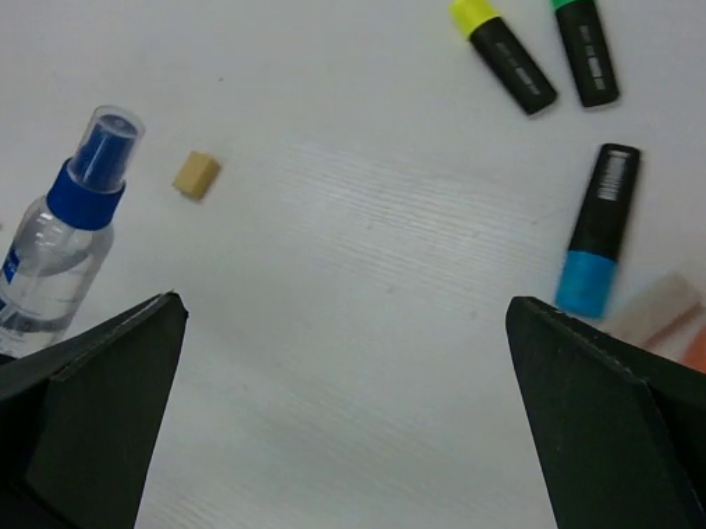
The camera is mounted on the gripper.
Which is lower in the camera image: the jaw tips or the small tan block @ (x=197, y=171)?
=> The jaw tips.
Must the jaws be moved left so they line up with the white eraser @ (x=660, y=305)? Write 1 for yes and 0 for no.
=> 0
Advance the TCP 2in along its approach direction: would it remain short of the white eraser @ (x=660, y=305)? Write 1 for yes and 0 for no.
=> 1
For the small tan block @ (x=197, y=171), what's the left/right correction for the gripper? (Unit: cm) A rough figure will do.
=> 11cm to the left.
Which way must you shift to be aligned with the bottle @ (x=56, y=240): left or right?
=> Left.
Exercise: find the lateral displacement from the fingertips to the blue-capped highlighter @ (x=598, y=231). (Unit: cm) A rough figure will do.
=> 14cm to the right.
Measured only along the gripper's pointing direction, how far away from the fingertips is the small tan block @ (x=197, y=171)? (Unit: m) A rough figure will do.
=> 0.22m.
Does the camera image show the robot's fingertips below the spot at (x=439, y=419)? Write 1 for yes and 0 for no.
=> 0.
